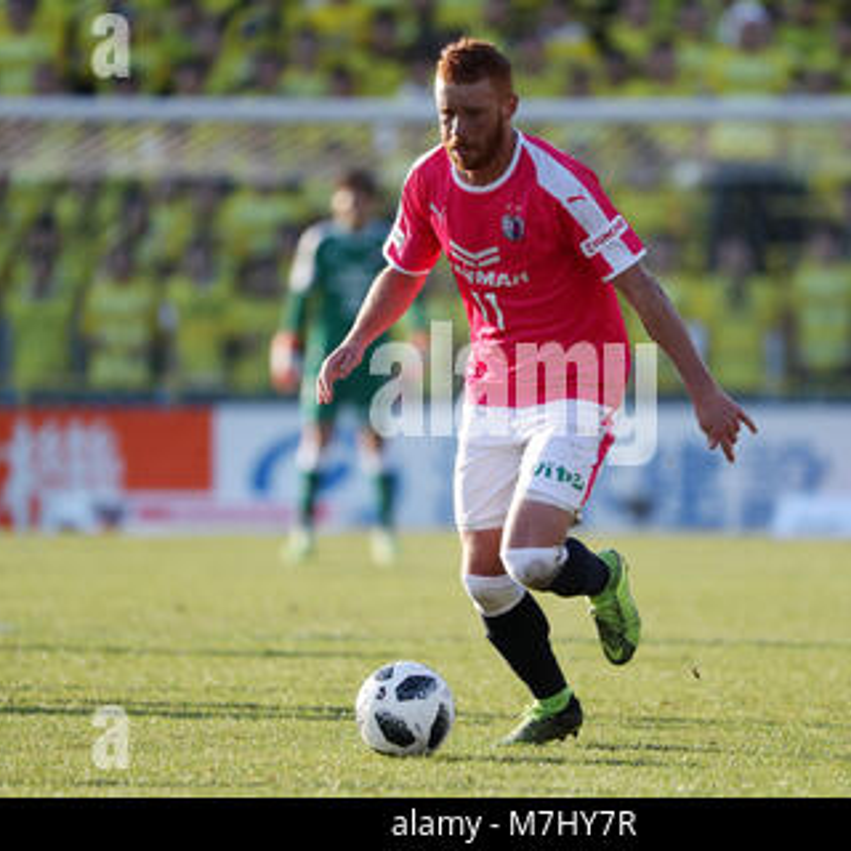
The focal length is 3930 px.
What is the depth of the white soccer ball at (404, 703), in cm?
1093.7
